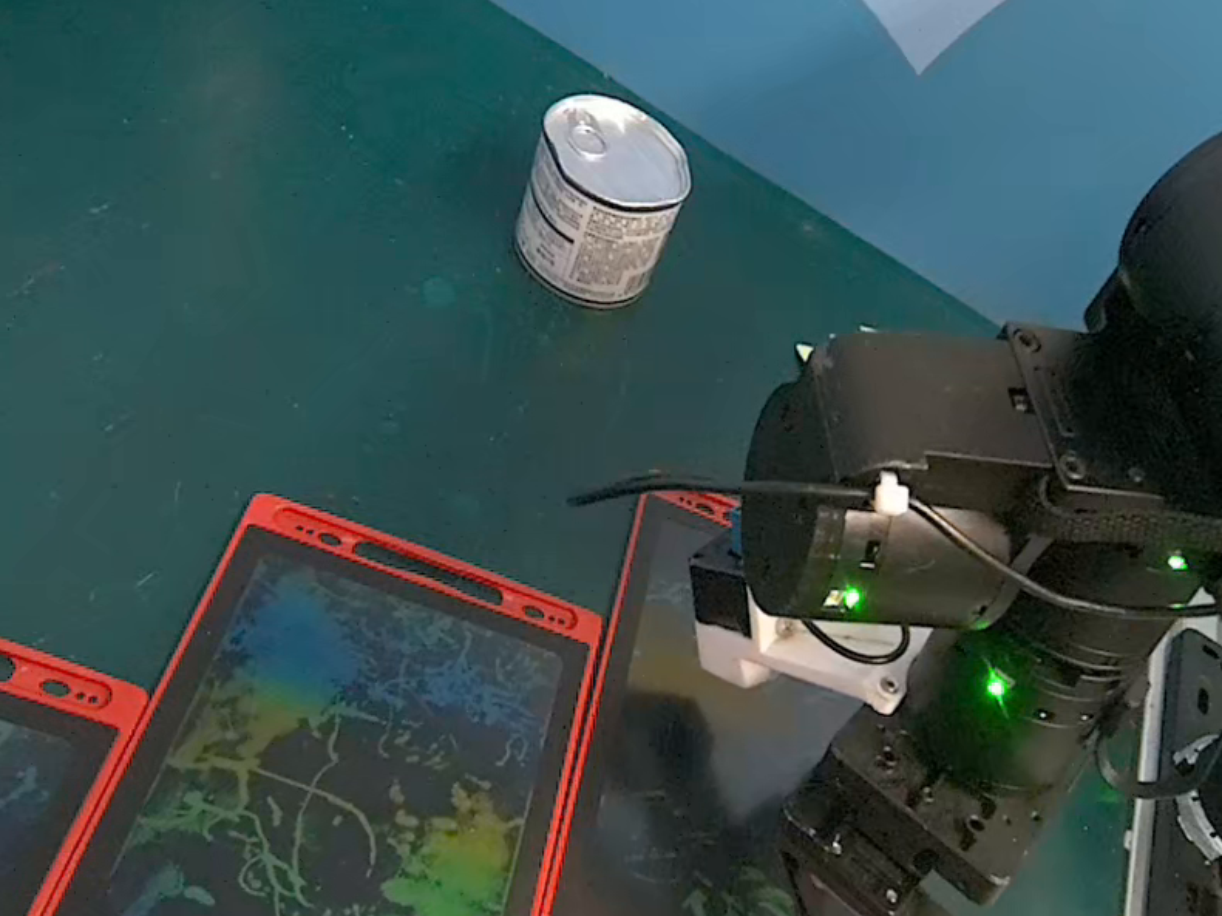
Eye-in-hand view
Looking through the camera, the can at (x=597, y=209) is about 47.7 cm away.
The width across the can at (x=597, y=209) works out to 7.0 cm.
